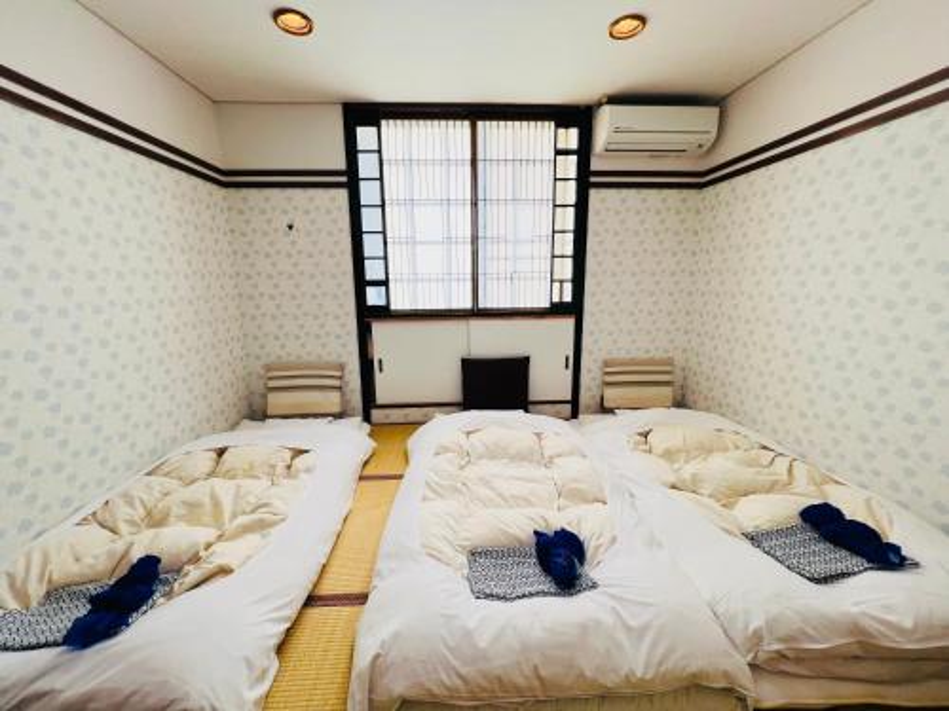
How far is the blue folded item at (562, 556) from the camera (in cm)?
141.1
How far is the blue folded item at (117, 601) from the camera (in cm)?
114.0
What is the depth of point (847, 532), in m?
1.408
